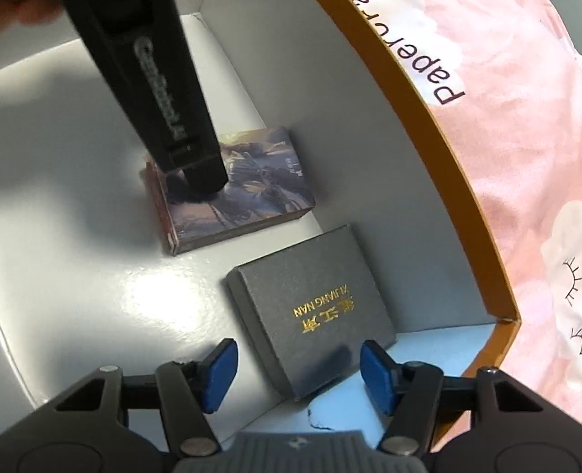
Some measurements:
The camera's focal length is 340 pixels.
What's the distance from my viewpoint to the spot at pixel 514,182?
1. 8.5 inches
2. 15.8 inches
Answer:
1. 8.5 inches
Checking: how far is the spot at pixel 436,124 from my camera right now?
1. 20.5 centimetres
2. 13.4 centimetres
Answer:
2. 13.4 centimetres
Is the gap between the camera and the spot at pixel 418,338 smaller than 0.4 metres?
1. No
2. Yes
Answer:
2. Yes
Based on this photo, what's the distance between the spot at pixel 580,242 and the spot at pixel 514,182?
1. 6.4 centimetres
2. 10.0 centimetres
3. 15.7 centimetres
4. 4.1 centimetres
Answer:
3. 15.7 centimetres
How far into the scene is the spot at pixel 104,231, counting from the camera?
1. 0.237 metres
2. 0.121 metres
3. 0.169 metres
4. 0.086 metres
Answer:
3. 0.169 metres
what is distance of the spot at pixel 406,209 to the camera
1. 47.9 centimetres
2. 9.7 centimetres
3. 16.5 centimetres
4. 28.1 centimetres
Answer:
3. 16.5 centimetres
